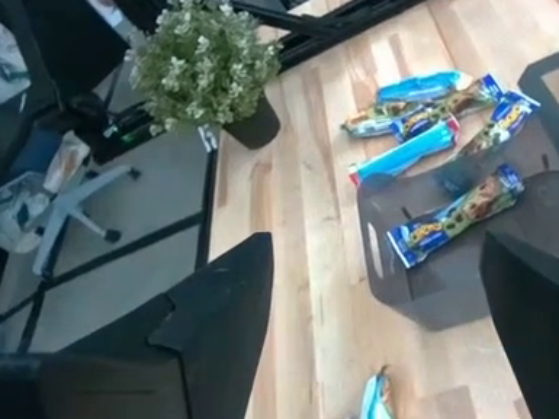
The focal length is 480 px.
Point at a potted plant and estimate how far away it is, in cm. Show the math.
Location: (205, 68)
Edge pixels: (131, 56), (269, 79)
Apparent size = √((269 − 131)² + (79 − 56)²) = 140 px
Actual size ≈ 16.8 cm
Distance from the camera = focal length × actual size / apparent size = 480 × 16.8 / 140 = 57.6 cm
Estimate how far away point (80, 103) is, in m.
0.788
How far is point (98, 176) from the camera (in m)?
2.379
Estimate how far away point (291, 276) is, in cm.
52.2
